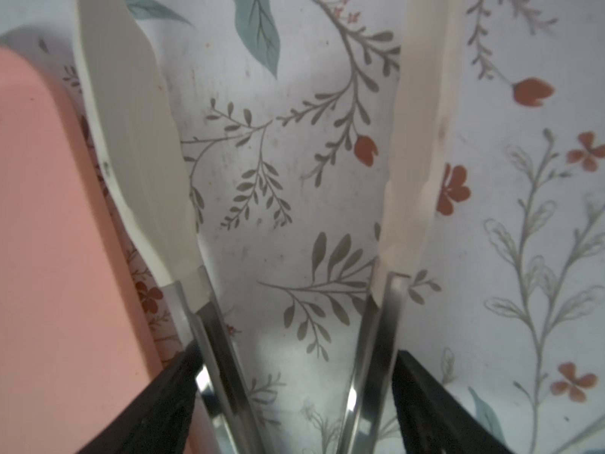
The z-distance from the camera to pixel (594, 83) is 9 cm.
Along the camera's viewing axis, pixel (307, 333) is 10 cm out.
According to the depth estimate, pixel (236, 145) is 10 cm from the camera.
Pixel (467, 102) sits 9 cm from the camera.
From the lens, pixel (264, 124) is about 10 cm away.
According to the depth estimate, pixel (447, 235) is 9 cm from the camera.
